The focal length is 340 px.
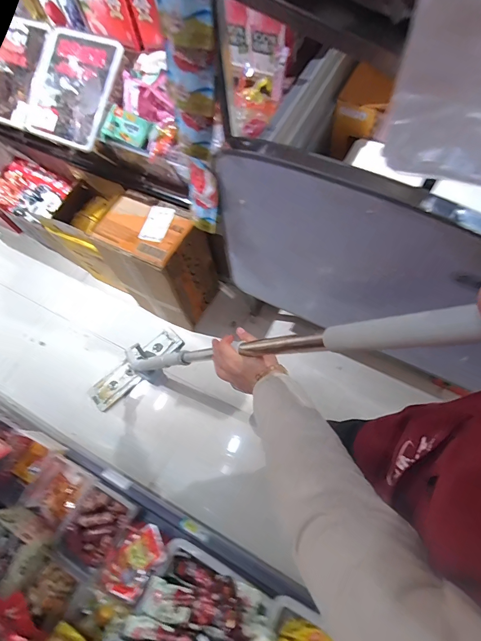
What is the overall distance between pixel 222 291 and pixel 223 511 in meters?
0.855

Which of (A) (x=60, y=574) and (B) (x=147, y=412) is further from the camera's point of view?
(B) (x=147, y=412)

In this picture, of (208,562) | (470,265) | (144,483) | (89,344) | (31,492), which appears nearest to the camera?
(470,265)

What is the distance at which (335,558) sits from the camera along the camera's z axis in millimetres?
283

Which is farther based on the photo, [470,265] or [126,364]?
[126,364]

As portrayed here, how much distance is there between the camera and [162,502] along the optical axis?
110.0cm

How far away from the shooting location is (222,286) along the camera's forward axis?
150.5cm

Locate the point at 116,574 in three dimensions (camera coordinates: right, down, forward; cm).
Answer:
(-32.6, 66.6, 89.8)

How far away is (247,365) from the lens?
1.772 ft

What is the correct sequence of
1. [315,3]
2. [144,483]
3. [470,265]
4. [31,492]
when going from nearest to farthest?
[315,3] → [470,265] → [31,492] → [144,483]

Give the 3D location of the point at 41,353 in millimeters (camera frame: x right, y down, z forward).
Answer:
(-826, 137, 1418)

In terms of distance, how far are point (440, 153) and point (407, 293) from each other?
0.400m

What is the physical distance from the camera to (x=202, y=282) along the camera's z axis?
1.347 m

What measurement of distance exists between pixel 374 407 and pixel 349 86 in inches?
40.86

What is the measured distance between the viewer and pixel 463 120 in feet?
1.283

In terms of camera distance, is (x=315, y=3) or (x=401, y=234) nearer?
(x=315, y=3)

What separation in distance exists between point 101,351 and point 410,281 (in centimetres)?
114.1

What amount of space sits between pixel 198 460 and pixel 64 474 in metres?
0.442

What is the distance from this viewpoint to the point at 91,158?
108.3 cm

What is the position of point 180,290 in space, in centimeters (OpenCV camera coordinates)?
(-21.0, -10.6, 120.0)

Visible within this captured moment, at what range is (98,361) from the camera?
4.474ft

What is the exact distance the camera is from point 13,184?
4.312ft

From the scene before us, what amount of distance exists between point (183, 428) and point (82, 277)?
2.867 feet
